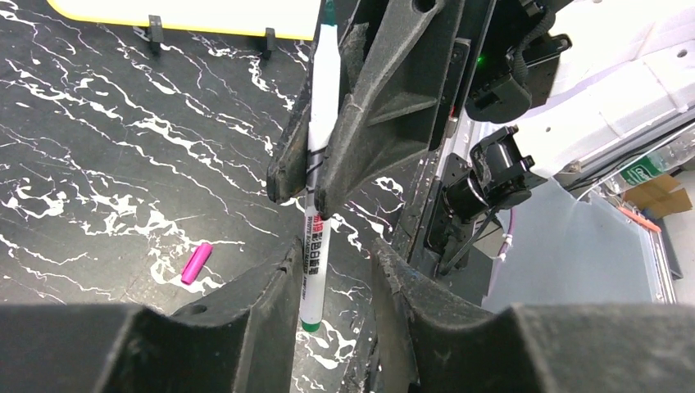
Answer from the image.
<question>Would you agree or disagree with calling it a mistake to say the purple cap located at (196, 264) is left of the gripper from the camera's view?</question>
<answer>Disagree</answer>
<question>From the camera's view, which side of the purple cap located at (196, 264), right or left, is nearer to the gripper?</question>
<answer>Right</answer>
